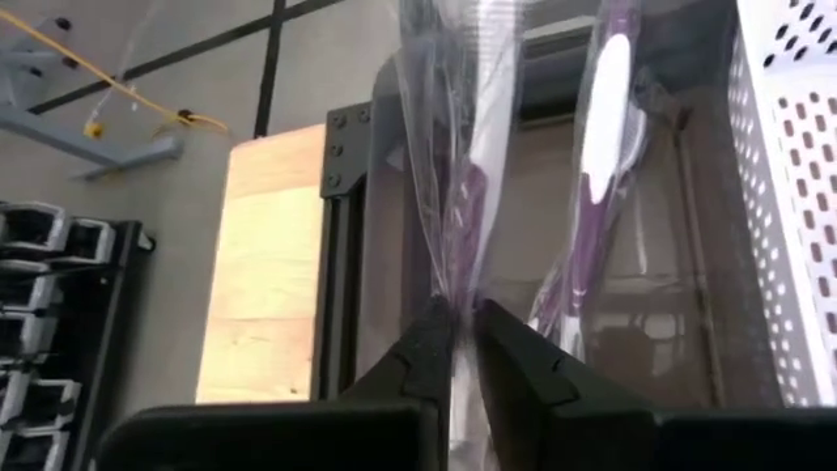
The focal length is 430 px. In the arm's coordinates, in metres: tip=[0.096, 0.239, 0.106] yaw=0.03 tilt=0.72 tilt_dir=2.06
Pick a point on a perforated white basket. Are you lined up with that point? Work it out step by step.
Perforated white basket: at (782, 69)
Going straight down, the gripper lands at: (525, 336)
Gap right in the picture ~ 0.124 m
Gap up in the picture ~ 0.113 m
Picture right, in the arm's axes = (cos(yaw), sin(yaw)) = (cos(0.03), sin(0.03)) = (1.000, 0.030)
Picture up, in the arm's axes = (-sin(yaw), cos(yaw)) = (-0.030, 1.000)
Move = gap right * picture right + gap up * picture up = 0.124 * (1.000, 0.030) + 0.113 * (-0.030, 1.000) = (0.121, 0.117) m
Goal = tip + move = (0.096, 0.239) + (0.121, 0.117) = (0.217, 0.356) m
Length of the move = sqrt(0.121**2 + 0.117**2) = 0.168 m
Lined up (within 0.02 m)? 0.168 >= 0.02, so no
